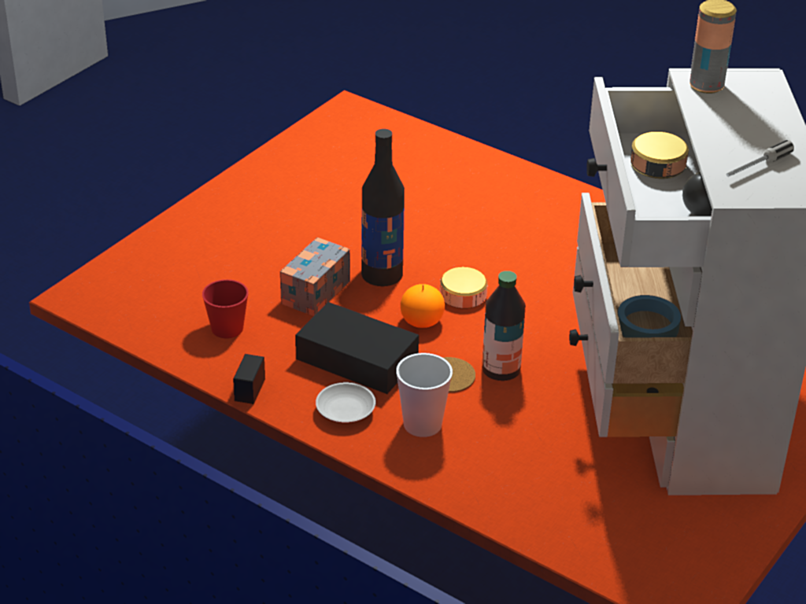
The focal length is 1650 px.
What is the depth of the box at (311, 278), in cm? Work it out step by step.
Real size ≈ 14.9 cm
Endpoints: (284, 305), (345, 247)
Apparent size = sqrt((345 - 284)^2 + (305 - 247)^2) = 84 px
Depth = focal length * real size / apparent size = 1650 * 14.9 / 84 = 292.7 cm
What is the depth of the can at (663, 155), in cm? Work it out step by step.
Real size ≈ 8.3 cm
Endpoints: (631, 155), (687, 155)
Apparent size = 687 - 631 = 56 px
Depth = focal length * real size / apparent size = 1650 * 8.3 / 56 = 244.6 cm
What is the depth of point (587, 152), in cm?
505.1
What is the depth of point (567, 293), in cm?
297.1
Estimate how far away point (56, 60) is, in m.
5.267
